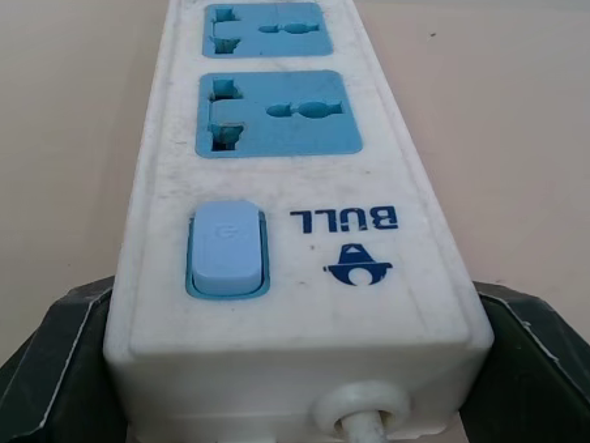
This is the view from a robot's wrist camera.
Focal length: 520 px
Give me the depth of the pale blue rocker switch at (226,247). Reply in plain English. In this image, the depth of the pale blue rocker switch at (226,247) is roughly 0.08 m.
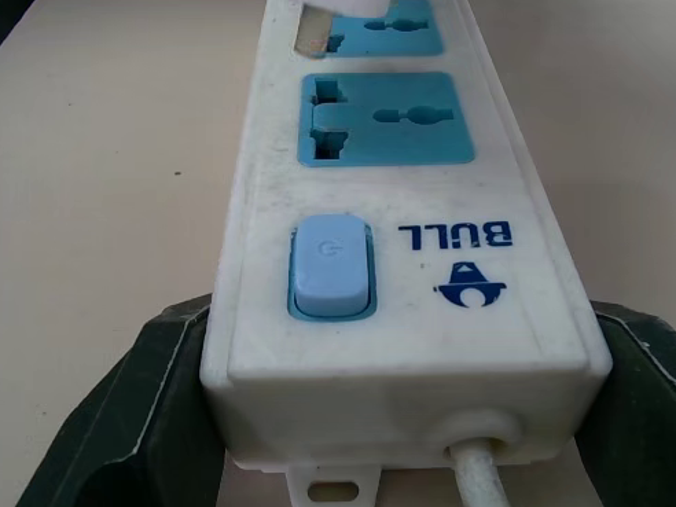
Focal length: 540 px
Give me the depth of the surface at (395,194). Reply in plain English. In this image, the depth of the surface at (395,194) is roughly 0.09 m.
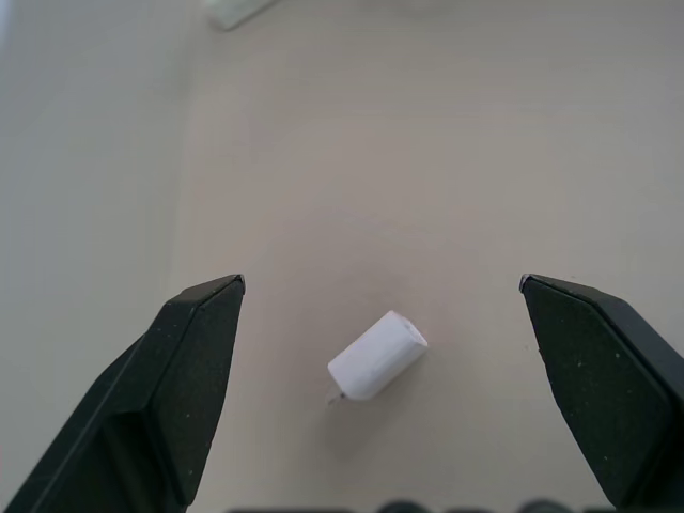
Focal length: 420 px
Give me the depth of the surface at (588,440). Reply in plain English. In this image, the depth of the surface at (588,440) is roughly 0.08 m.
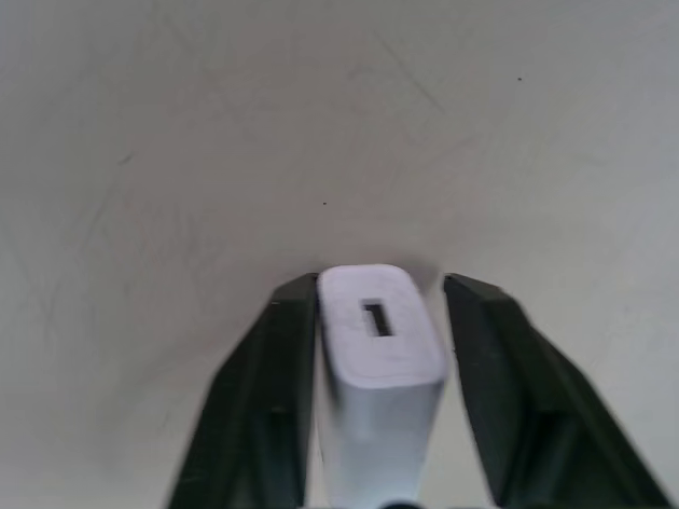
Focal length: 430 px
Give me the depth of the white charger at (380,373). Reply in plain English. In this image, the depth of the white charger at (380,373) is roughly 0.08 m.
